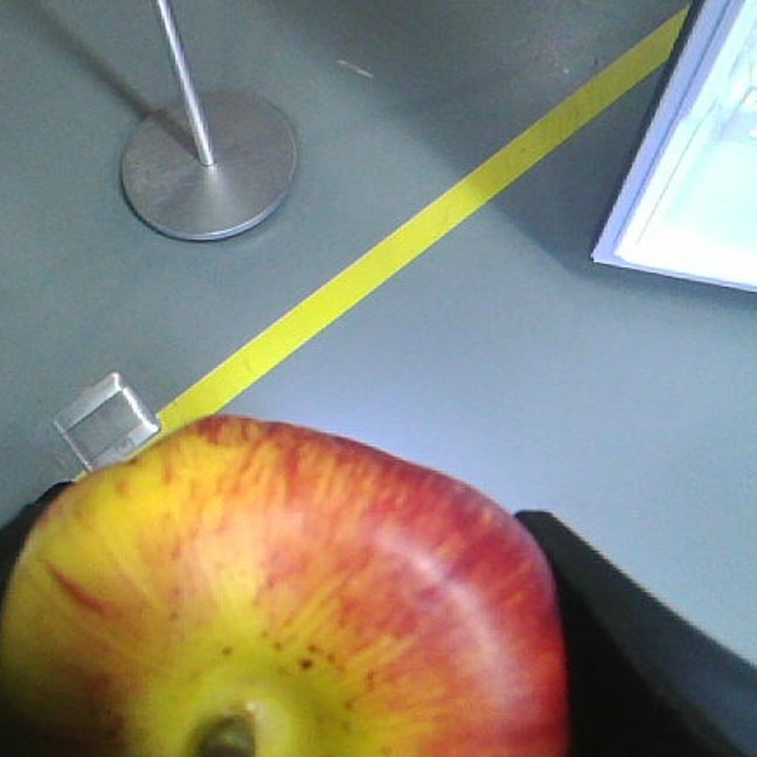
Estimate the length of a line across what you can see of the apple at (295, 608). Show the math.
Physical size: about 6.0 cm
Endpoints: (2, 608), (556, 608)
Size in the image = 556 - 2 = 554 px
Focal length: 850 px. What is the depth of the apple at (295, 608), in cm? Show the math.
Depth = focal length * physical size / size in the image = 850 * 6.0 / 554 = 9.2 cm
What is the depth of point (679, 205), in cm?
103.8
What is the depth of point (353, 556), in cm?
9.0
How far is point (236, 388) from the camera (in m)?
1.229
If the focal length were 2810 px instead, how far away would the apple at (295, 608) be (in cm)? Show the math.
Depth = focal length * physical size / size in the image = 2810 * 6.0 / 554 = 30.4 cm
